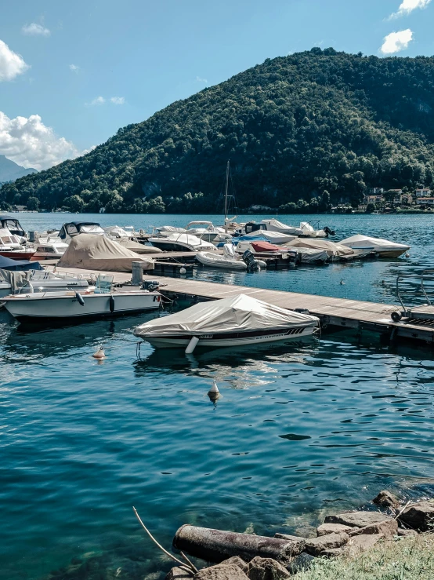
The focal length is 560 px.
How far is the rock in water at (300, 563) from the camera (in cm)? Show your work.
Edge pixels: (290, 573), (311, 555)
True size ~ 35.5 cm
Size in the image = sqrt((311 - 290)**2 + (573 - 555)**2) = 28 px
Distance from the camera = focal length * true size / size in the image = 560 * 35.5 / 28 = 710.0 cm
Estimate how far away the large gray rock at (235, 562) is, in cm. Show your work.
Edge pixels: (220, 562), (247, 573)
True size ~ 38.7 cm
Size in the image = sqrt((247 - 220)**2 + (573 - 562)**2) = 29 px
Distance from the camera = focal length * true size / size in the image = 560 * 38.7 / 29 = 747.3 cm
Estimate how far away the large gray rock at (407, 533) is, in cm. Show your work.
Edge pixels: (397, 531), (419, 533)
True size ~ 32.5 cm
Size in the image = sqrt((419 - 397)**2 + (533 - 531)**2) = 22 px
Distance from the camera = focal length * true size / size in the image = 560 * 32.5 / 22 = 827.3 cm
